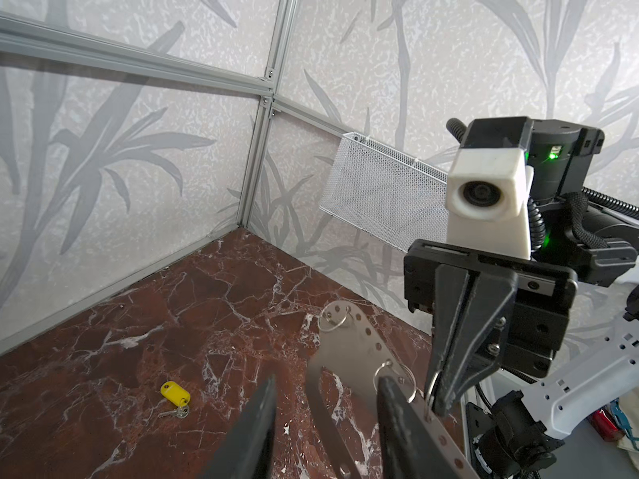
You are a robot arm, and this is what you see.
The loose key located at (x=174, y=392) sits 42.0 cm from the camera.
Between the spot at (x=544, y=200) and the spot at (x=290, y=279), the more distant from the lens is the spot at (x=290, y=279).
In this image, the depth of the spot at (x=244, y=268) is roughly 70.4 cm.
The distance between the lens and the spot at (x=383, y=450) is 8.5 cm.
From where the picture was taken, the spot at (x=426, y=44) is about 58.1 cm away.
The estimated depth of the spot at (x=358, y=147) from the camera is 61.5 cm.
The estimated depth of the spot at (x=517, y=62) from the camera is 53.2 cm.
